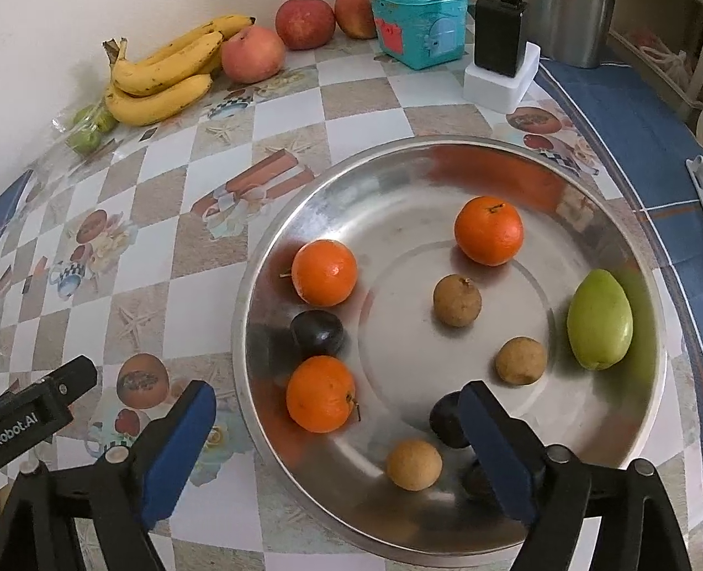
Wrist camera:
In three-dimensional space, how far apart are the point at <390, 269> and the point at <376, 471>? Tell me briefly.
Roughly 11cm.
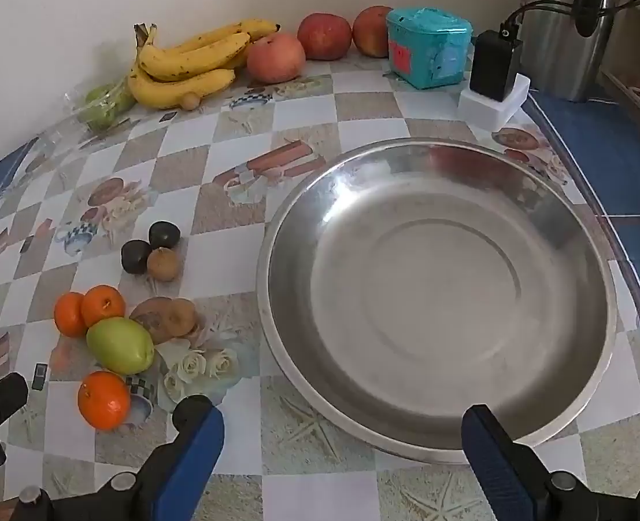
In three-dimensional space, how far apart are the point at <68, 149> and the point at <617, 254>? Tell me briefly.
Roughly 71cm.
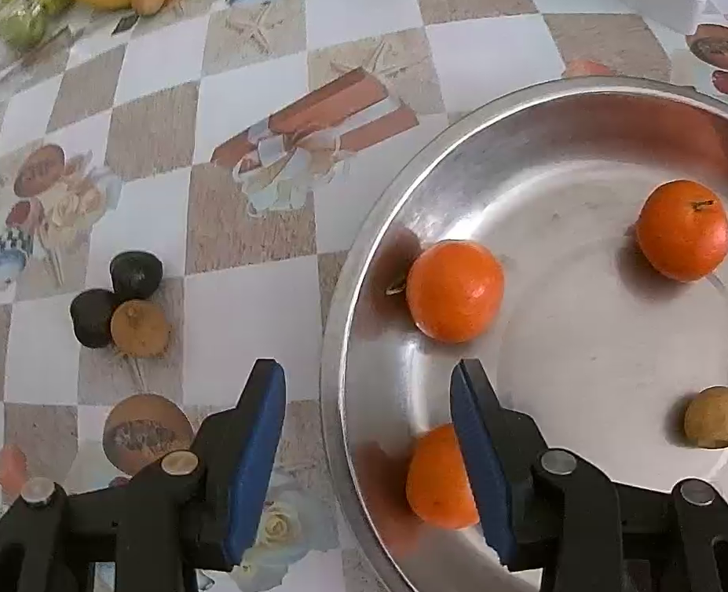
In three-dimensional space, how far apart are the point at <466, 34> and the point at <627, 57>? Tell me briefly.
Roughly 9cm.
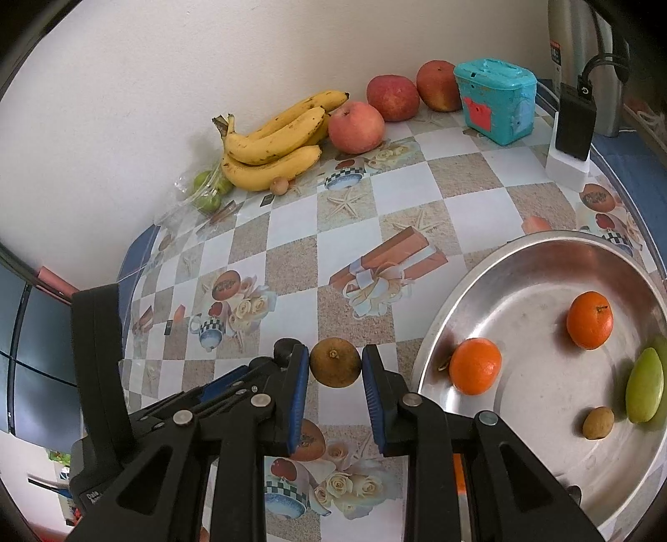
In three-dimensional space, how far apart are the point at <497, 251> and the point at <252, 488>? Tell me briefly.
Roughly 18cm.
